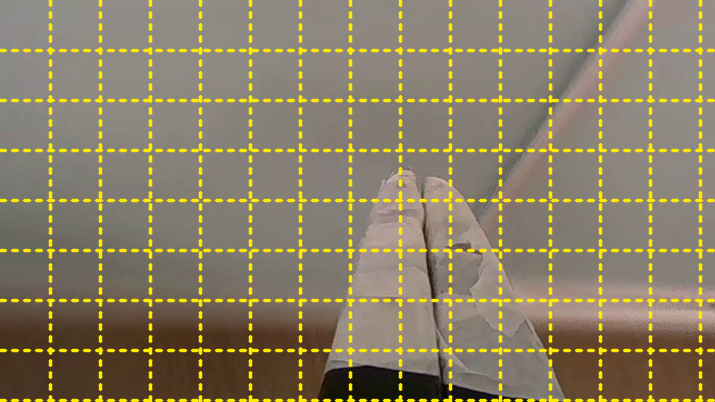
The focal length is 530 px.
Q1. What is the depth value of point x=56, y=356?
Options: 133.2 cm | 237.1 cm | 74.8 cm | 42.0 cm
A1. 74.8 cm

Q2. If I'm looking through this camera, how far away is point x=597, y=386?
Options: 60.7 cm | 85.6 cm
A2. 85.6 cm

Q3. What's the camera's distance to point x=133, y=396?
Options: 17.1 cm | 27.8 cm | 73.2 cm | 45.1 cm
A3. 73.2 cm

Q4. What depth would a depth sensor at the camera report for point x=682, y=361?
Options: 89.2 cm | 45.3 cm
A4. 89.2 cm

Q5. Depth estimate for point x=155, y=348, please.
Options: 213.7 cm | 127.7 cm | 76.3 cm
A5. 76.3 cm

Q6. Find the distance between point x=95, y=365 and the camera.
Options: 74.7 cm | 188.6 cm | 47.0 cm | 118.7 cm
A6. 74.7 cm

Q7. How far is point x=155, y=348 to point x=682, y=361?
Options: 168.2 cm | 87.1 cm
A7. 87.1 cm

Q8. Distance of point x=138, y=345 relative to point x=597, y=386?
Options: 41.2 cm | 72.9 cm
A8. 72.9 cm

